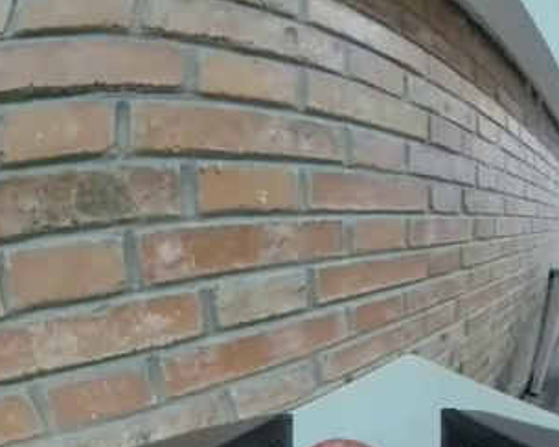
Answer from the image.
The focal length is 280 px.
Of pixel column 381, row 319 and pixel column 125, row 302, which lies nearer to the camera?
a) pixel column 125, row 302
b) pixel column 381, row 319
a

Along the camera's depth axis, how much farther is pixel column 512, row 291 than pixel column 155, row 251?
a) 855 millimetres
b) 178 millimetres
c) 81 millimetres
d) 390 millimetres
d

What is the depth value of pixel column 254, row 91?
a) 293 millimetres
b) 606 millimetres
a

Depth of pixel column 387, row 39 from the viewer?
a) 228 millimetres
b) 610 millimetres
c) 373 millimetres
c

